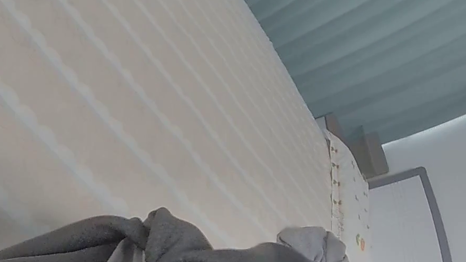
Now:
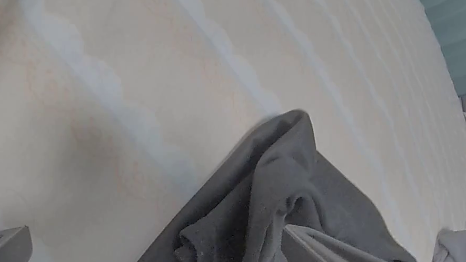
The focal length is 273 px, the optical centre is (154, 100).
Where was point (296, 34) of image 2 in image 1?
[78, 87]
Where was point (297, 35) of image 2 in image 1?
[79, 87]
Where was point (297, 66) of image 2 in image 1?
[75, 109]
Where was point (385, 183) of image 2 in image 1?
[179, 191]
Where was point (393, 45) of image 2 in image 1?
[207, 83]
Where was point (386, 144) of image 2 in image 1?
[180, 161]
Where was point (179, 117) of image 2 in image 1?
out of view
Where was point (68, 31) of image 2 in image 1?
out of view
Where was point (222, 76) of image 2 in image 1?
[7, 119]
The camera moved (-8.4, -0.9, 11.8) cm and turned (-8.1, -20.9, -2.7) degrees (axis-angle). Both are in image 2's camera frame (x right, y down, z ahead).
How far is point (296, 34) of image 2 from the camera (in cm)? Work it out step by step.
Same point in image 1: (78, 87)
Lens distortion: too large to triangulate
Estimated depth ≈ 20.1 cm
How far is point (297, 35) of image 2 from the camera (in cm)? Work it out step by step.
Same point in image 1: (79, 87)
Lens distortion: too large to triangulate
Estimated depth ≈ 20.2 cm
